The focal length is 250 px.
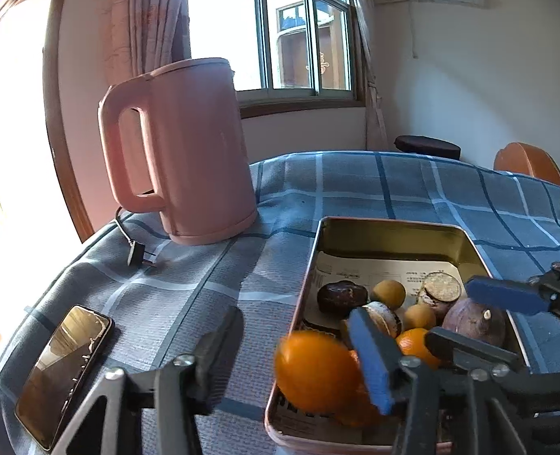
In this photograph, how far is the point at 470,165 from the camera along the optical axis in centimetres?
36.0

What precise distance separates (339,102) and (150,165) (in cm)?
190.5

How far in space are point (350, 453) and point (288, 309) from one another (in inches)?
5.25

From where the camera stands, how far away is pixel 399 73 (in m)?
1.98

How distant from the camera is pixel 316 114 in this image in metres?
1.63

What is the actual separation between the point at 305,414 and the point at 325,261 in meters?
0.15

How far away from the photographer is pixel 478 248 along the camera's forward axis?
230 mm

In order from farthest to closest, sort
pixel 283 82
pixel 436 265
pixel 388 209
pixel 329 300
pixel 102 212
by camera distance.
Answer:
pixel 283 82 → pixel 102 212 → pixel 388 209 → pixel 436 265 → pixel 329 300

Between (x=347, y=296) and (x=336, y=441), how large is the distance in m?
0.10

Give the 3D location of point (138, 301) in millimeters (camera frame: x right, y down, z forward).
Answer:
(-147, 72, 218)

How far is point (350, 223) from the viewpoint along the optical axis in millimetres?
234

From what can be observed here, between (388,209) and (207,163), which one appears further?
(388,209)

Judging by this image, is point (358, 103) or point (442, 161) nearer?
point (442, 161)

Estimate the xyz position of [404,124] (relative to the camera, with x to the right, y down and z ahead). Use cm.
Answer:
(128.2, -110.8, 221.5)

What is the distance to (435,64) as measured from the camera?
167.8cm

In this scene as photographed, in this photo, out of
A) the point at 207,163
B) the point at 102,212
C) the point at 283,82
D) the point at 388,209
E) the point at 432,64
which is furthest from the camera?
the point at 432,64

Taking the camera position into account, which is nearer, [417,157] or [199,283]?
[199,283]

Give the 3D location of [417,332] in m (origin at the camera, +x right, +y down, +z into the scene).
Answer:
(0.085, 0.064, 0.127)

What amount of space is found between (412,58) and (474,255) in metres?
2.65

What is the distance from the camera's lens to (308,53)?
60.11 inches

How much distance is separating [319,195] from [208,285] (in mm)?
220

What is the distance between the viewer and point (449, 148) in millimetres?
1658

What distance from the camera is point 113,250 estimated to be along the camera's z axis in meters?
0.27
